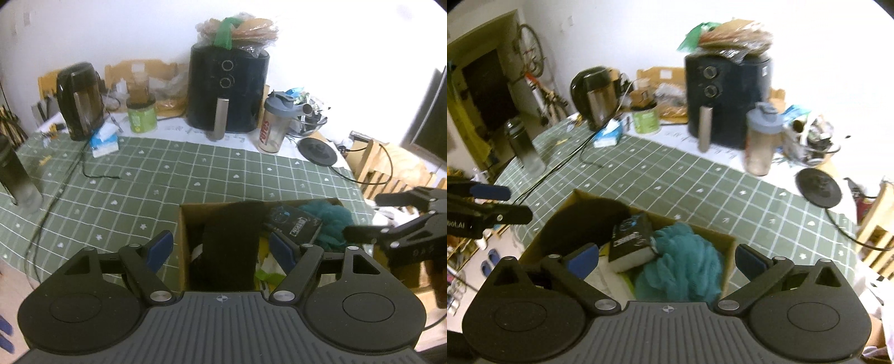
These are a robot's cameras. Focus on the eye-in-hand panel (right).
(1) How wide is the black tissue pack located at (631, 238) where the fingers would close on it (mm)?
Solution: 52 millimetres
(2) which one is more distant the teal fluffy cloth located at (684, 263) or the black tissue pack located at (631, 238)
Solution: The black tissue pack
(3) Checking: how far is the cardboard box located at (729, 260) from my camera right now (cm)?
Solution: 20.7 centimetres
